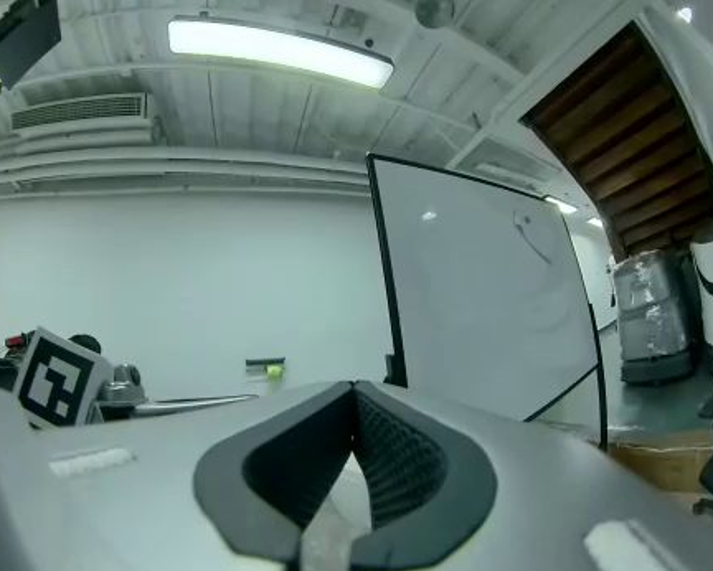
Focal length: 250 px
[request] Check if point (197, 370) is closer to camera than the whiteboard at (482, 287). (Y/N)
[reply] N
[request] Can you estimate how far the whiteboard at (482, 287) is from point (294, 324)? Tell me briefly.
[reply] The real-world distance between point (294, 324) and the whiteboard at (482, 287) is approximately 1552mm.
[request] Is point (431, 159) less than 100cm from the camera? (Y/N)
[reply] N
